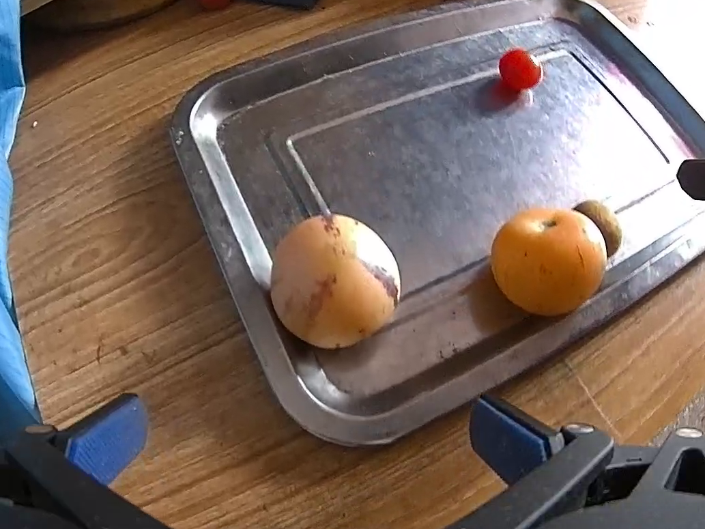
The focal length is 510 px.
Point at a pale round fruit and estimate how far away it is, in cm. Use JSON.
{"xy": [336, 284], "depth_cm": 17.1}
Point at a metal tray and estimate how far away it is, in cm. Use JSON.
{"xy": [389, 124], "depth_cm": 25.2}
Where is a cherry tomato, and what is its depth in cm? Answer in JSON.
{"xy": [517, 69], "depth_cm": 25.0}
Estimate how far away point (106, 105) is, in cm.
27.5
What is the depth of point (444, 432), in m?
0.186
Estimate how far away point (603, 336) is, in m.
0.197
